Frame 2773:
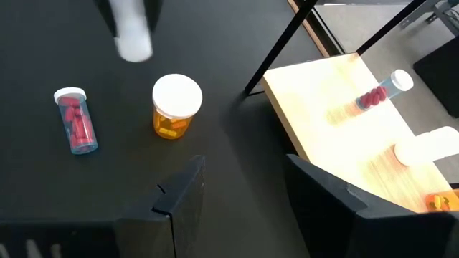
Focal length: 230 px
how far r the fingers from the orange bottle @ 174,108 4.7 inches
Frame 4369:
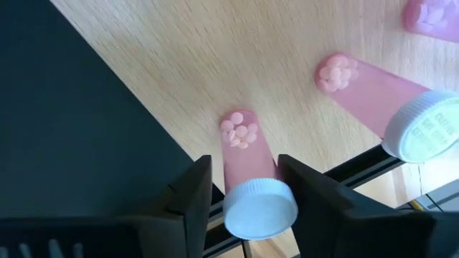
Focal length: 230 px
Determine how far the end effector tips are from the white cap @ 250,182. 1.2 inches
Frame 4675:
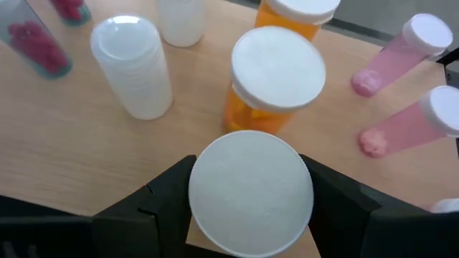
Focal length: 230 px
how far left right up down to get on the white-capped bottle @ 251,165 left by 0.1 inches / up by 0.5 inches
